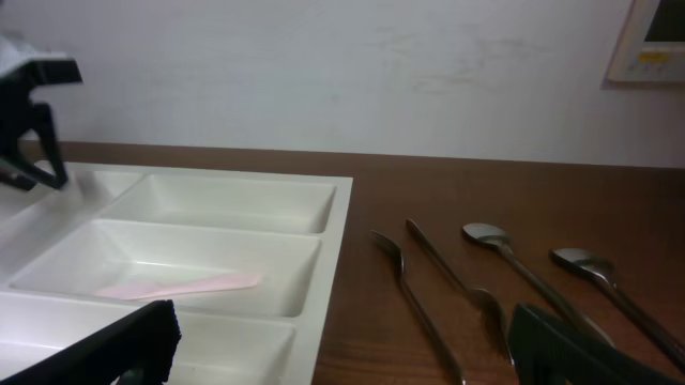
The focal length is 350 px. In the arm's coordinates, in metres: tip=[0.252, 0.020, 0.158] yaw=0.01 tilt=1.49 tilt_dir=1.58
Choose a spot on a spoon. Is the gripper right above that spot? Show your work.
Spoon: at (488, 235)
Where the gripper would land: below the picture
Gap right in the picture: about 0.171 m
Gap up in the picture: about 0.262 m
Picture right, in the arm's axes = (cos(yaw), sin(yaw)) = (cos(0.01), sin(0.01)) = (1.000, 0.010)
Picture up, in the arm's axes = (-sin(yaw), cos(yaw)) = (-0.010, 1.000)
Move = gap right * picture right + gap up * picture up = 0.171 * (1.000, 0.010) + 0.262 * (-0.010, 1.000) = (0.168, 0.264) m
Goal = tip + move = (0.252, 0.020) + (0.168, 0.264) = (0.420, 0.284) m
Length of the move = sqrt(0.168^2 + 0.264^2) = 0.313 m
Lined up (within 0.02 m)? 0.313 >= 0.02, so no
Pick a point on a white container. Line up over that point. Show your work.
White container: at (157, 225)
Where the gripper would land: below the picture
Gap right in the picture: about -0.185 m
Gap up in the picture: about 0.219 m
Picture right, in the arm's axes = (cos(yaw), sin(yaw)) = (cos(0.01), sin(0.01)) = (1.000, 0.010)
Picture up, in the arm's axes = (-sin(yaw), cos(yaw)) = (-0.010, 1.000)
Move = gap right * picture right + gap up * picture up = -0.185 * (1.000, 0.010) + 0.219 * (-0.010, 1.000) = (-0.187, 0.217) m
Goal = tip + move = (0.252, 0.020) + (-0.187, 0.217) = (0.065, 0.237) m
Length of the move = sqrt((-0.187)^2 + 0.217^2) = 0.286 m
Lined up before the move (within 0.02 m)? 0.286 >= 0.02, so no
